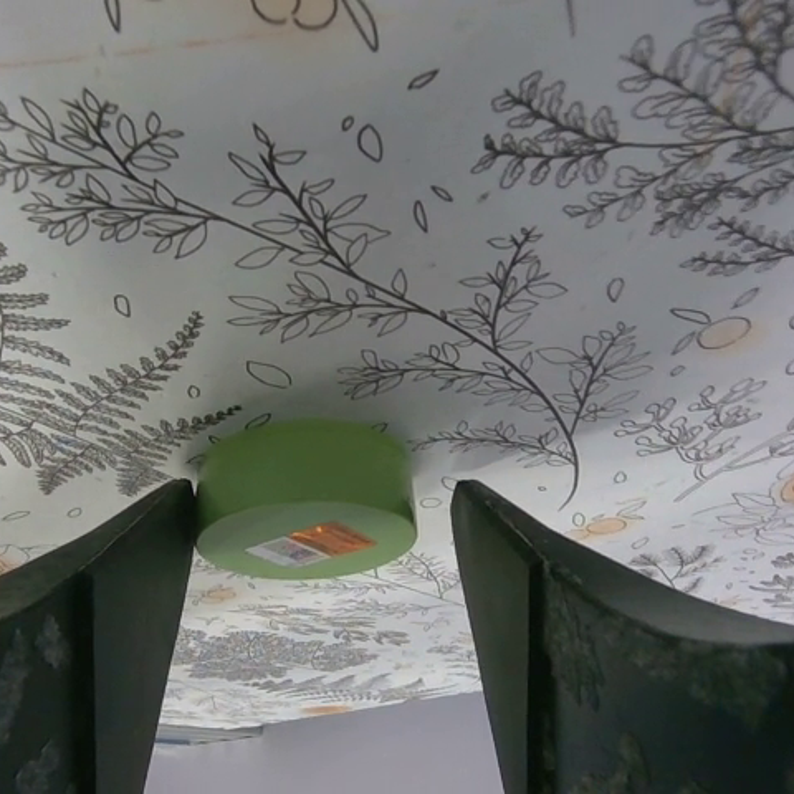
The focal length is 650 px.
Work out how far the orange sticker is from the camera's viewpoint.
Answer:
14.5cm from the camera.
